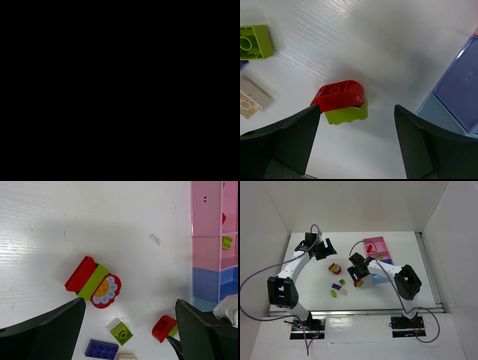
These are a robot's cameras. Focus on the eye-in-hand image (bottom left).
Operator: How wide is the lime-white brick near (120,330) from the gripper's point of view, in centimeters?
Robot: About 3.8 centimeters
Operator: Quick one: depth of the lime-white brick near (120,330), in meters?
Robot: About 0.323 meters
